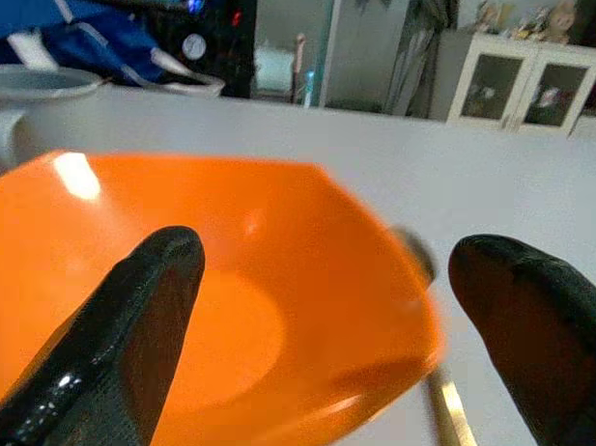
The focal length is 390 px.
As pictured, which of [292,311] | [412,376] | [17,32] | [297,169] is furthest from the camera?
[17,32]

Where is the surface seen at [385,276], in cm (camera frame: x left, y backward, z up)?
(-3.8, -17.0, -2.3)

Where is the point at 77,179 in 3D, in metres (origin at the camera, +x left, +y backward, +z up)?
(0.113, -0.201, 0.023)

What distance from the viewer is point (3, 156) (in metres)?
0.23

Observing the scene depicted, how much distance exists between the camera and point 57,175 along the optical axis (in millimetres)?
195

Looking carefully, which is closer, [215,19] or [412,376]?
[412,376]

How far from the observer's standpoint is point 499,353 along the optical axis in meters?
0.09

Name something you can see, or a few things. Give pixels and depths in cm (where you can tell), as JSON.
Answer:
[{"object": "spoon", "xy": [437, 387], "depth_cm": 17.3}, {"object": "bowl", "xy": [230, 311]}]

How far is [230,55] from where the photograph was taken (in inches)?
35.77

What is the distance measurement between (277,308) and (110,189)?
0.11 m

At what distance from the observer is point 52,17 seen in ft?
2.14

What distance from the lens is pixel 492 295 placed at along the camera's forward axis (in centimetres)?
8.6

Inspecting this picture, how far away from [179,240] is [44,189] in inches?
5.53

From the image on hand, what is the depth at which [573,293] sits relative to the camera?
6.7 cm

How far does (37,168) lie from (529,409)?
216 mm

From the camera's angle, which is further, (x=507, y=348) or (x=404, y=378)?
(x=404, y=378)

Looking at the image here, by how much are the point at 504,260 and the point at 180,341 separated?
7.3cm

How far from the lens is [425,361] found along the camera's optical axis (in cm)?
11.6
